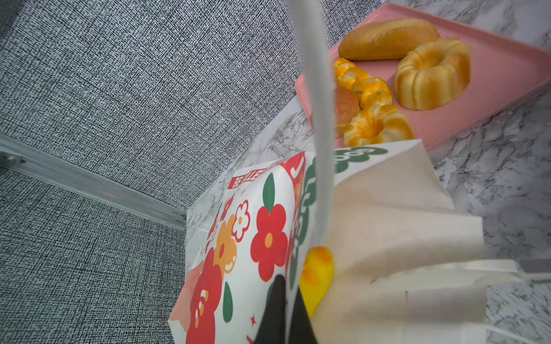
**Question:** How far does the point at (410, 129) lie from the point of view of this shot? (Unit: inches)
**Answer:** 9.8 inches

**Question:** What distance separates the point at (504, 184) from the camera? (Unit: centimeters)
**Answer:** 19.5 centimeters

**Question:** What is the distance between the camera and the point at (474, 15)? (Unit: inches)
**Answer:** 12.0 inches

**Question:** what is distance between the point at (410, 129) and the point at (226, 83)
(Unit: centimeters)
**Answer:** 43.1 centimeters

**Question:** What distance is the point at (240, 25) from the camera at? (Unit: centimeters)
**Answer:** 44.2 centimeters

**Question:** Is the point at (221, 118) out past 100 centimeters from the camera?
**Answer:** no

